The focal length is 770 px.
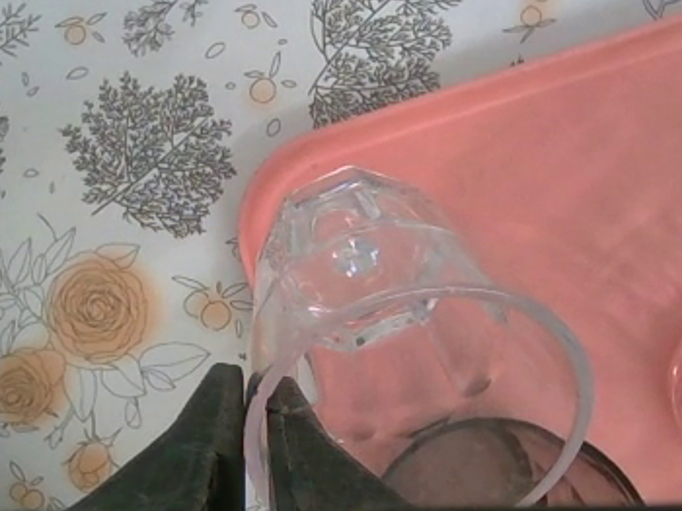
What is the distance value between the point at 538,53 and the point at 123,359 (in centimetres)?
18.1

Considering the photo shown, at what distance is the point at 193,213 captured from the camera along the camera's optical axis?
0.271 m

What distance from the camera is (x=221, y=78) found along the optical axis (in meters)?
0.273

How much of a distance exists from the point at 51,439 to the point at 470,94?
192 millimetres

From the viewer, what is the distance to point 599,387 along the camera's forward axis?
268 mm

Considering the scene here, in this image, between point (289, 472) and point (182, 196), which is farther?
point (182, 196)

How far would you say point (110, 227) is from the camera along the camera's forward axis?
0.270 metres

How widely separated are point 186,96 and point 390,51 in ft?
0.242

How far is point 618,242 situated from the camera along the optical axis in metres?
0.271

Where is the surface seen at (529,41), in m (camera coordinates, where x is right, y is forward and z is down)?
(0.064, 0.275, -0.073)

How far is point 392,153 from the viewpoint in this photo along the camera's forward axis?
0.269 metres

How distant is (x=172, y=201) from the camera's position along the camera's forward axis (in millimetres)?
271

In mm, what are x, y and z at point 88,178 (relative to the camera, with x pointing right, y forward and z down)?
(-92, 271, -28)

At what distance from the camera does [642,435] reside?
10.57 inches

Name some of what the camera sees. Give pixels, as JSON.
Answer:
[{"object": "clear glass", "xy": [412, 309]}, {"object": "smoky glass", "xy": [492, 472]}]

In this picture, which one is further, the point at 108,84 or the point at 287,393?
the point at 108,84

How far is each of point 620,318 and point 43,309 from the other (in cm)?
20.3
